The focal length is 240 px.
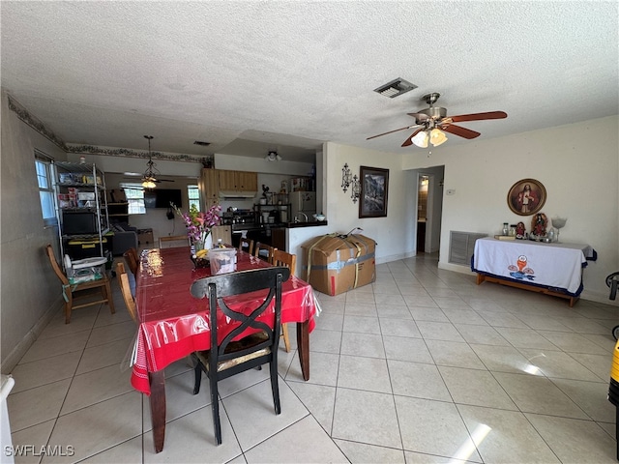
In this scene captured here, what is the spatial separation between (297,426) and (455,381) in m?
1.26

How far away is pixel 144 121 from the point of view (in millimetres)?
3258

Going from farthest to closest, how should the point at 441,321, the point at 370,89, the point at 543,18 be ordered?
the point at 441,321 → the point at 370,89 → the point at 543,18

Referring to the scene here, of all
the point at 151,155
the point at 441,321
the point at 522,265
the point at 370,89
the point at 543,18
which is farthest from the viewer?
the point at 151,155

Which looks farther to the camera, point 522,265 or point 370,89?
point 522,265

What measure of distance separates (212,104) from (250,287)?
223cm

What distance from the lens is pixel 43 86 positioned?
85.5 inches

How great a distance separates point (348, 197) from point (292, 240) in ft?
4.88

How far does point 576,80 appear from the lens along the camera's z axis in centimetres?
207

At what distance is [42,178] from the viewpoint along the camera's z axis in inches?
125

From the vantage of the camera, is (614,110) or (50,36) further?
(614,110)

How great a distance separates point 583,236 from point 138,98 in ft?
18.9

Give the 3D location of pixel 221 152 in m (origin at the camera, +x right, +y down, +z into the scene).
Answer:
(-2.04, -1.86, 5.58)

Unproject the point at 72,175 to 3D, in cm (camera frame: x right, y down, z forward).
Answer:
(-382, -91, 385)

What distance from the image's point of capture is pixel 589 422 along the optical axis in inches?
58.6

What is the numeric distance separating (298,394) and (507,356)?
1.88 m

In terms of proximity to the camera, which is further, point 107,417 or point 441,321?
point 441,321

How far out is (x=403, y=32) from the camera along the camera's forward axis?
146 centimetres

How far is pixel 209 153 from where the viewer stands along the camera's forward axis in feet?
18.1

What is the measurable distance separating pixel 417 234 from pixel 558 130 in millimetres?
3683

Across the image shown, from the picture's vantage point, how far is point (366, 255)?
3.89m

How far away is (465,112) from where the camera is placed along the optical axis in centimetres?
279

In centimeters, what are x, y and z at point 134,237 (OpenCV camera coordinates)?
(-471, 14, 646)
